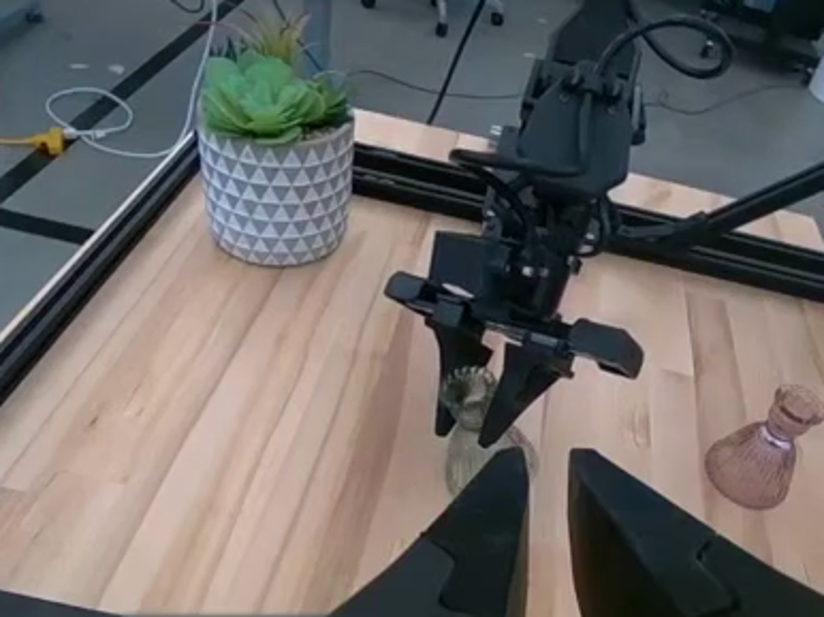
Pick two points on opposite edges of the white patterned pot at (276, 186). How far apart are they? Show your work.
Actual span ≈ 12.3 cm
Edge pixels: (207, 198), (350, 191)
Apparent span = √((350 - 207)² + (198 - 191)²) = 143 px
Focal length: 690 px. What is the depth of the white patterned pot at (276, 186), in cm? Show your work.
Depth = focal length · actual span / apparent span = 690 · 12.3 / 143 = 59.3 cm
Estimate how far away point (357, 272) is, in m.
0.657
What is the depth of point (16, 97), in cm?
227.7
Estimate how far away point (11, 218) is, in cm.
186.4
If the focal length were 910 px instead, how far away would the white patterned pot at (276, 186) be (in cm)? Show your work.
Depth = focal length · actual span / apparent span = 910 · 12.3 / 143 = 78.3 cm
